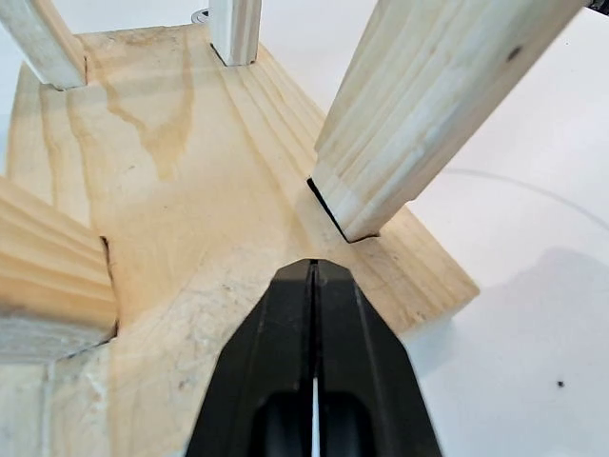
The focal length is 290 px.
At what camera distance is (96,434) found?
80 mm

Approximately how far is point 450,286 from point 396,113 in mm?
70

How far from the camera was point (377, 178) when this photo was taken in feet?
0.320

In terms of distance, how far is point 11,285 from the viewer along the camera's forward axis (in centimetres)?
6.4

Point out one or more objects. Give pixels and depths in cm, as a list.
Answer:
- seat board [191, 190]: 12.9 cm

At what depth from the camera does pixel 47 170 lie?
129 millimetres

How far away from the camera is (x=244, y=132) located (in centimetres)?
15.6

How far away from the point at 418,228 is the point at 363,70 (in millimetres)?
68

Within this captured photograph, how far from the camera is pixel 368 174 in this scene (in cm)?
10.0

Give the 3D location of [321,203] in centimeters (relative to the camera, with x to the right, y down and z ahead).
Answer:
(0.5, -2.1, 13.0)

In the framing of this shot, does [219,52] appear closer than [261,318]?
No

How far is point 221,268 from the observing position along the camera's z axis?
0.354 feet

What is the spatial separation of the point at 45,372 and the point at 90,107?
14.0 centimetres

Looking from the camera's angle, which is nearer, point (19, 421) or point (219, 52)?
point (19, 421)

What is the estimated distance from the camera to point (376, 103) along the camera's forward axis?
0.296ft

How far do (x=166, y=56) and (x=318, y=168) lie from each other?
0.496 feet

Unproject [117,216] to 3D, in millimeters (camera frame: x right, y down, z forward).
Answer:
(-79, -13, 118)

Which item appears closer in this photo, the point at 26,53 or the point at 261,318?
the point at 261,318
